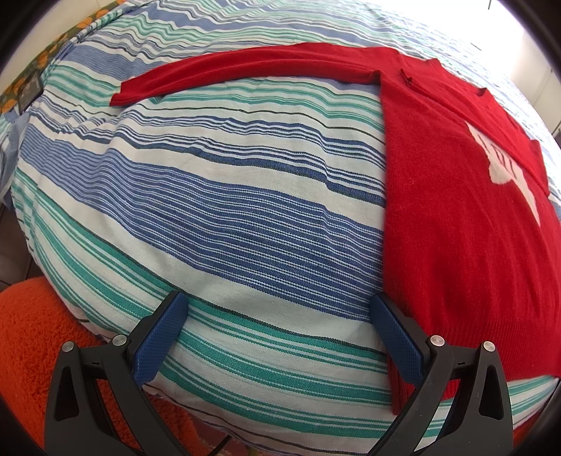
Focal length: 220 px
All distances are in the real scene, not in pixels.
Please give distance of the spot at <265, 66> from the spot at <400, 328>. 22.2 centimeters
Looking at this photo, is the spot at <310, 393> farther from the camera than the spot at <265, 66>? no
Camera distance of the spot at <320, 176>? 11.5 centimeters
